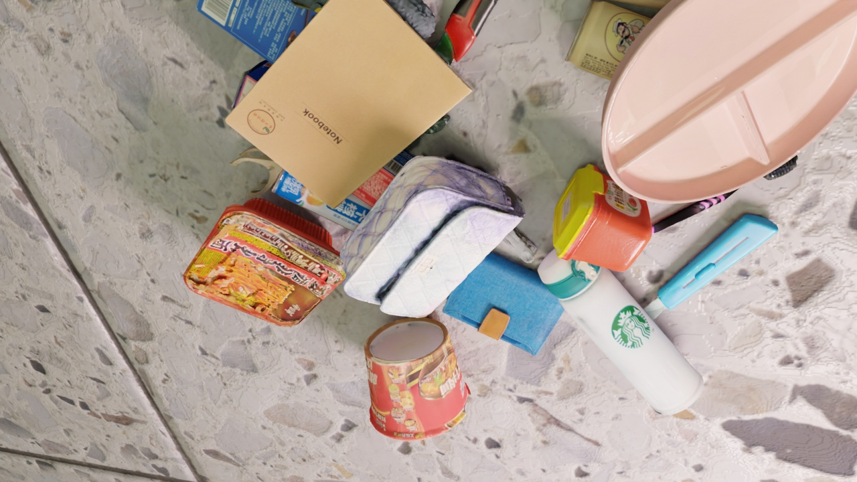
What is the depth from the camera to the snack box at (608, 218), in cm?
61.5
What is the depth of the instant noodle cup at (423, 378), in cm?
79.5
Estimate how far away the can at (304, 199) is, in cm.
70.4
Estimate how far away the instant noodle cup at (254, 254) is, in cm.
77.0
